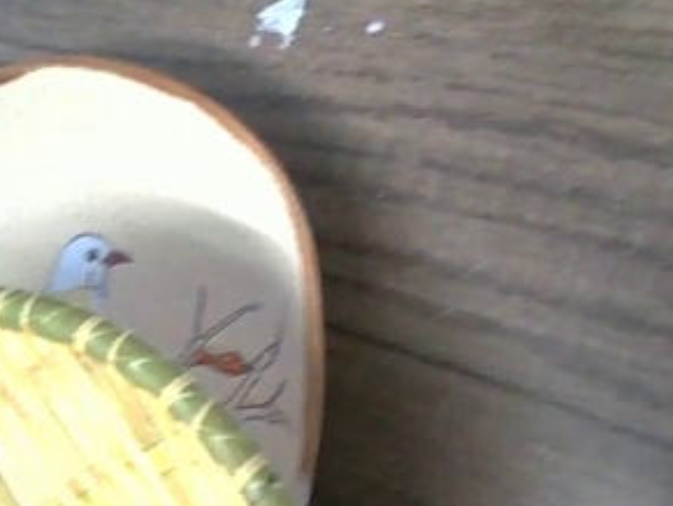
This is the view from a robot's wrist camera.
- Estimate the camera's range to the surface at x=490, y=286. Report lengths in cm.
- 21.1 cm
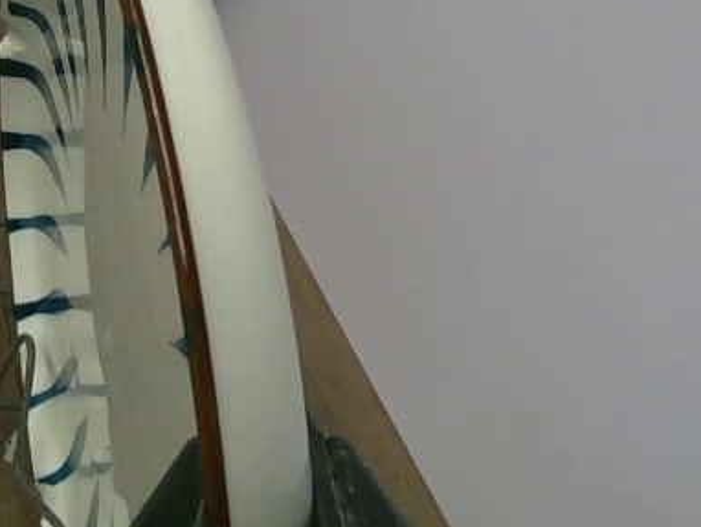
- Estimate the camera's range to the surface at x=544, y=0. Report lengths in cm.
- 40.9 cm
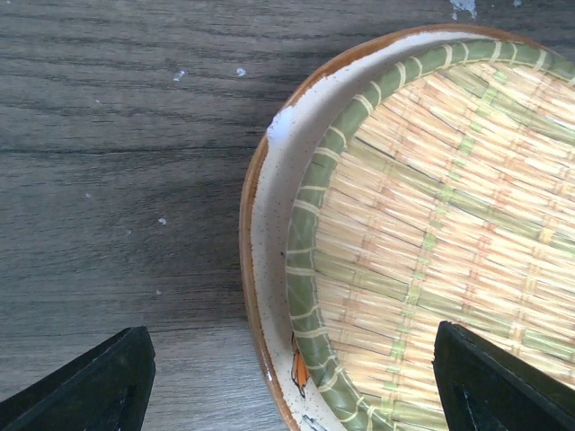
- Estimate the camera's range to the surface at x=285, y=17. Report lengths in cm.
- 15.8 cm
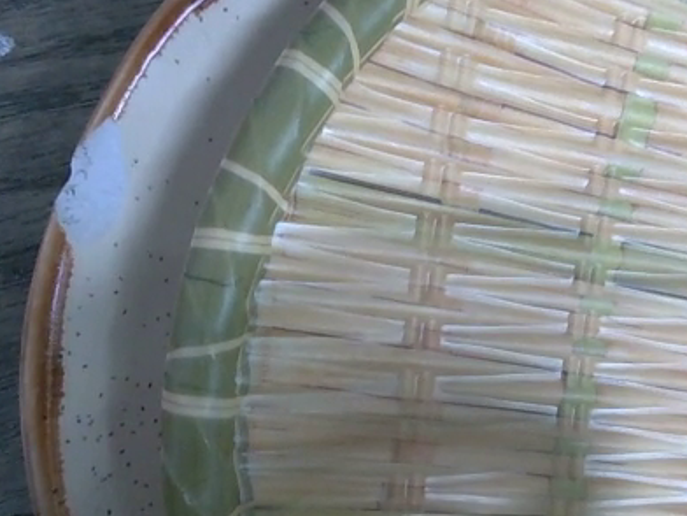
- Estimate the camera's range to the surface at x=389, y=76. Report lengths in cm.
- 9.5 cm
